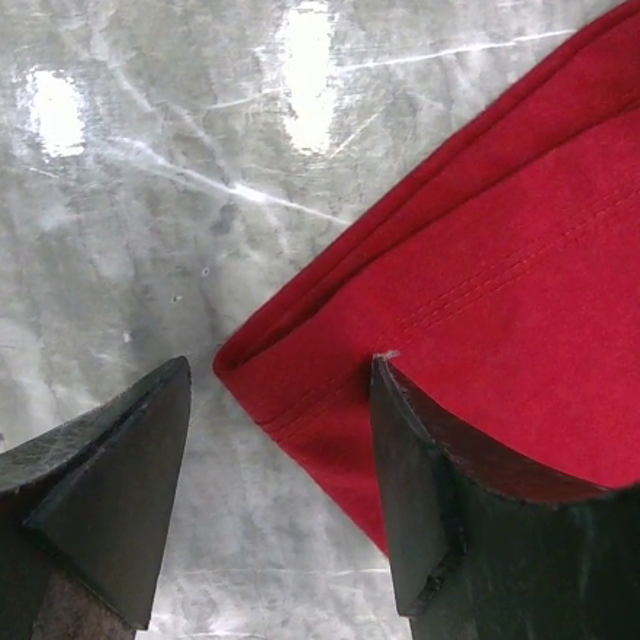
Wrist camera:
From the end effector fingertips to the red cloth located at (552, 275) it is 3.1 inches.
